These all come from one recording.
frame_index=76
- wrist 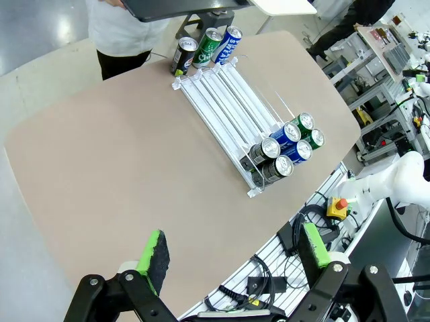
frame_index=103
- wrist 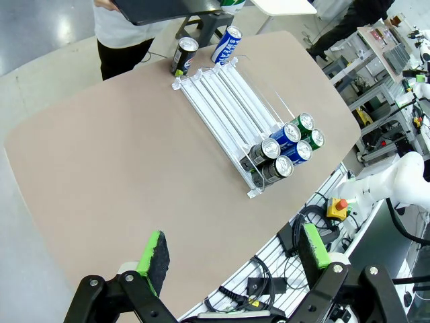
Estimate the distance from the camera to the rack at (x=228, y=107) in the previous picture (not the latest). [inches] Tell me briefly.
Depth: 27.4 inches.

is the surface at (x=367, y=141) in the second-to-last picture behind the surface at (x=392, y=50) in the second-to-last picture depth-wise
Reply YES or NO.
YES

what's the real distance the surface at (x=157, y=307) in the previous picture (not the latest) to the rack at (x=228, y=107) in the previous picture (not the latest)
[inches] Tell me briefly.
Best guess: 25.8 inches.

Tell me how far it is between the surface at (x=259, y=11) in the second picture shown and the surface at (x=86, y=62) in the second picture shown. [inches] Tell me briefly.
It comes to 80.6 inches.

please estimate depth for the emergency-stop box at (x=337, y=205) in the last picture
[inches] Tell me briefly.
It's about 33.6 inches away.

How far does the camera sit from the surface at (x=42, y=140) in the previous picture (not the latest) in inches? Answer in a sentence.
The surface at (x=42, y=140) in the previous picture (not the latest) sits about 18.7 inches away.

